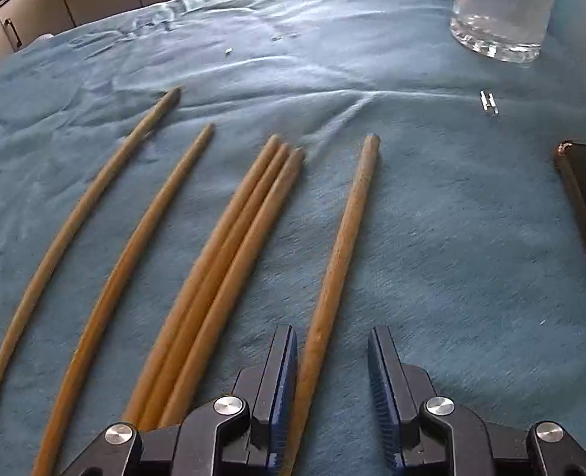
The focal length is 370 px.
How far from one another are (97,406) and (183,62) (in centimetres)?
23.5

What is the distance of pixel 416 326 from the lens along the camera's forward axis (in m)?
0.128

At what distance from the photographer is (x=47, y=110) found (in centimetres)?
24.8

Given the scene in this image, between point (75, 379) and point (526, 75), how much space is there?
328 millimetres

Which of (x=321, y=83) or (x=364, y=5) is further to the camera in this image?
(x=364, y=5)

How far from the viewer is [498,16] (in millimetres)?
203

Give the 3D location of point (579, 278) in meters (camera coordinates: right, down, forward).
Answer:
(0.129, 0.018, 0.127)

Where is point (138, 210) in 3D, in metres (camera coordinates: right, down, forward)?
(-0.078, -0.014, 0.173)

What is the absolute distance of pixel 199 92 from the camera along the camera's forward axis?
220 millimetres

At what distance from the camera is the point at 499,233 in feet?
0.473

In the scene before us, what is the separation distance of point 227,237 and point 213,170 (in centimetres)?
4.4

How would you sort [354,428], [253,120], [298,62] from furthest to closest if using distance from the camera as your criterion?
[298,62] → [253,120] → [354,428]

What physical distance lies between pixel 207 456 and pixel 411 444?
0.143ft

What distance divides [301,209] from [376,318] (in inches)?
2.31

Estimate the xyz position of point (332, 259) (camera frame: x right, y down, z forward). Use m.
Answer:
(0.015, 0.009, 0.144)

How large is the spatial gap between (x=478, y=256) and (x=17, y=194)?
277 millimetres

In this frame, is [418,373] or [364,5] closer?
[418,373]

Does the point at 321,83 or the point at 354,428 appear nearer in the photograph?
the point at 354,428

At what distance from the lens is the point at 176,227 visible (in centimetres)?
16.4

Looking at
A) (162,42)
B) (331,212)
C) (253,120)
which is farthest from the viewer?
(162,42)

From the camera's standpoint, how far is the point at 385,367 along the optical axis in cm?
9.4

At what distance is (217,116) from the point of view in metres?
0.204

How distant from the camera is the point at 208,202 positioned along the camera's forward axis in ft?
0.557
